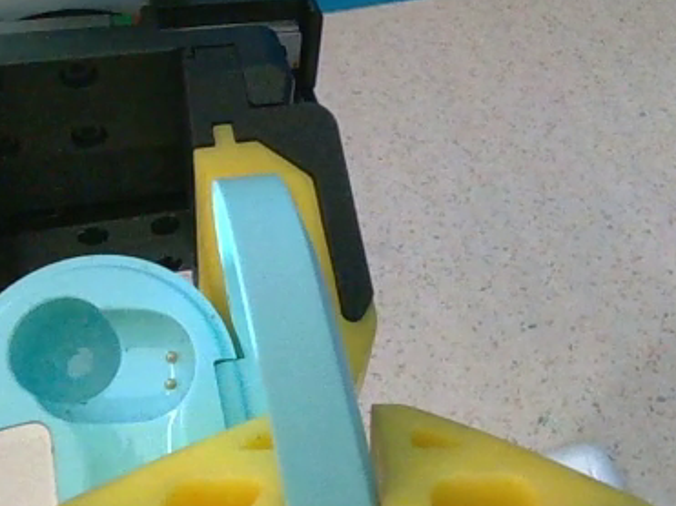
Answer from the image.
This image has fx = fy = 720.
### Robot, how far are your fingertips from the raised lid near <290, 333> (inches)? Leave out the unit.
1.2

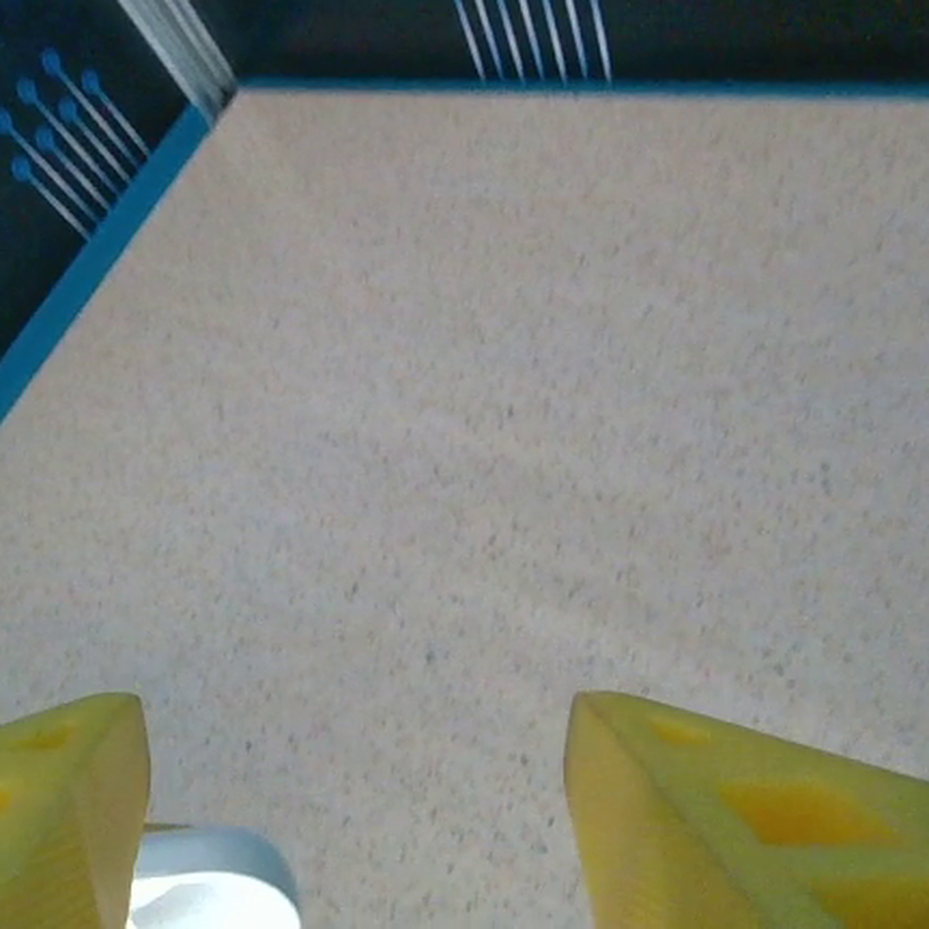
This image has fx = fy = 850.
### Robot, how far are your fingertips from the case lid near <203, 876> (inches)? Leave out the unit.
2.2

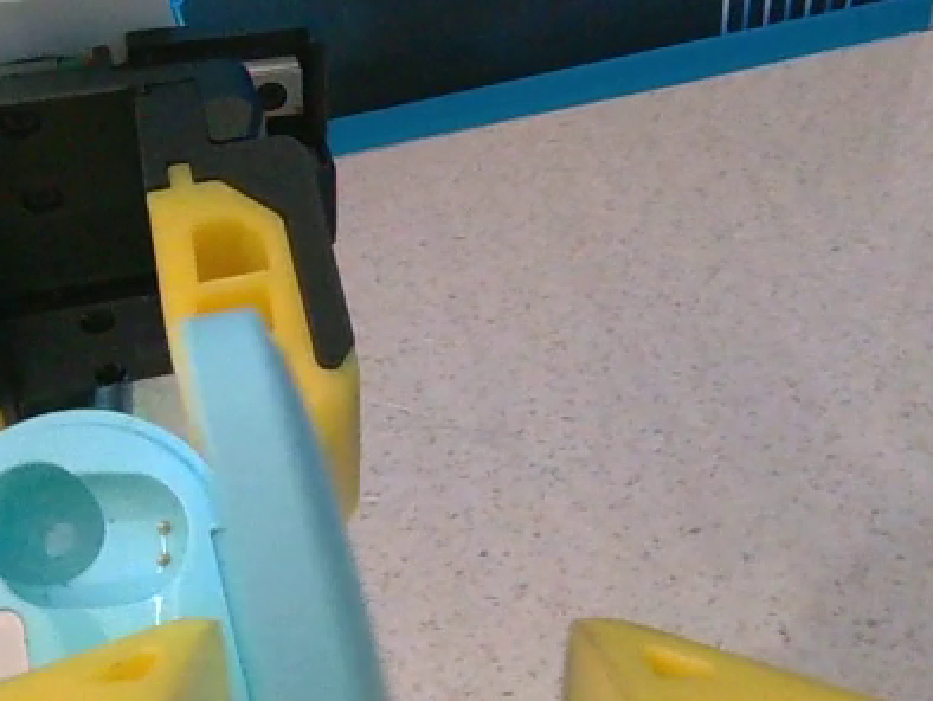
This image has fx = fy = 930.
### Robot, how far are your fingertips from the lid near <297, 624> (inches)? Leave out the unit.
0.7

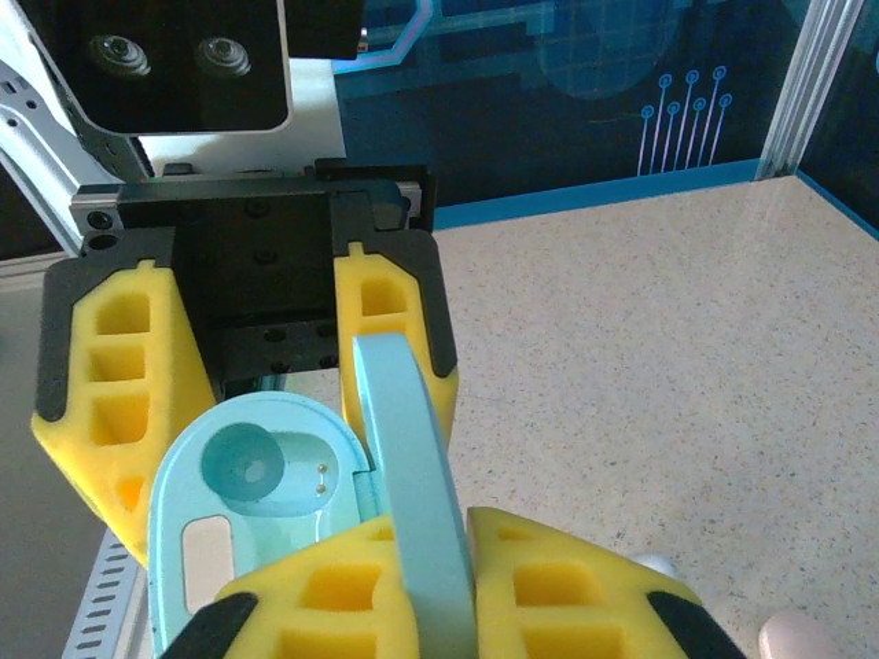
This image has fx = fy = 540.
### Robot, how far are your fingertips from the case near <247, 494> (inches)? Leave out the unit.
1.6

